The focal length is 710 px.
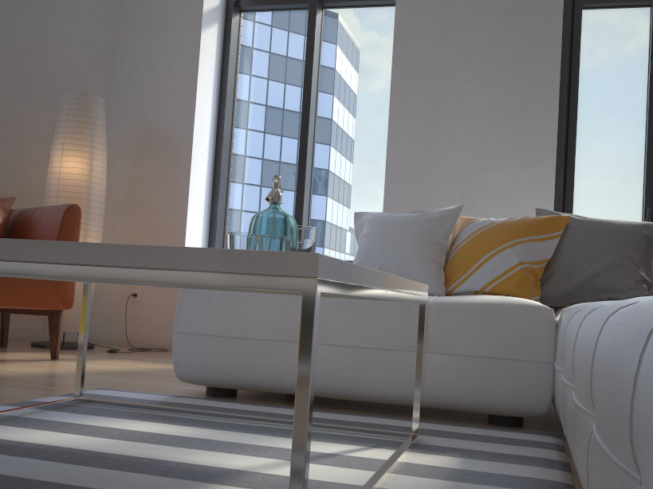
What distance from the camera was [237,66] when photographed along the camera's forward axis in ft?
17.0

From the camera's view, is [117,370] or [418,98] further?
[418,98]

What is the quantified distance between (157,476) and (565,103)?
12.3ft

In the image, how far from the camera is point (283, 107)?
5.05 m

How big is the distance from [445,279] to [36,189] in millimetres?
2947

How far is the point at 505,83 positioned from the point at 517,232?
156cm

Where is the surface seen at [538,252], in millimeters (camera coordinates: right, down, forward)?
(877, 35, 2895)

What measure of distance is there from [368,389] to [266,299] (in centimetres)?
48

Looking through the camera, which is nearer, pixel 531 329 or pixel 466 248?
pixel 531 329

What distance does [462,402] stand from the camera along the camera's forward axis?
7.53ft

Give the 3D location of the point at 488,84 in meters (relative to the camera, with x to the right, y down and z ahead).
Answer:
(0.96, -0.95, 4.20)

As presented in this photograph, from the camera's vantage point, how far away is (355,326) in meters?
2.40

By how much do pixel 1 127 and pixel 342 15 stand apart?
7.77 ft

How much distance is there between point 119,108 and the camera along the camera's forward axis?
4.87m

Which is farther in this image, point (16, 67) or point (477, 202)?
point (16, 67)

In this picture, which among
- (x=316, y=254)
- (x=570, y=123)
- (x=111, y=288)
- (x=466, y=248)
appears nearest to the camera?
(x=316, y=254)

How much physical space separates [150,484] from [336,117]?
12.6ft

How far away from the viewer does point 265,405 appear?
2.41m

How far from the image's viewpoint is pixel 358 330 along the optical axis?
240 cm

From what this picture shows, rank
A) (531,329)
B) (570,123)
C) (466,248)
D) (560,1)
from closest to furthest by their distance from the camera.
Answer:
(531,329)
(466,248)
(560,1)
(570,123)

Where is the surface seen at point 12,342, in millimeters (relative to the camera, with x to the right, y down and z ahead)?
(-1970, 614, 4489)

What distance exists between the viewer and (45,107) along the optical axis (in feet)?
15.4

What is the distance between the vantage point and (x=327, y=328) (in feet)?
7.97
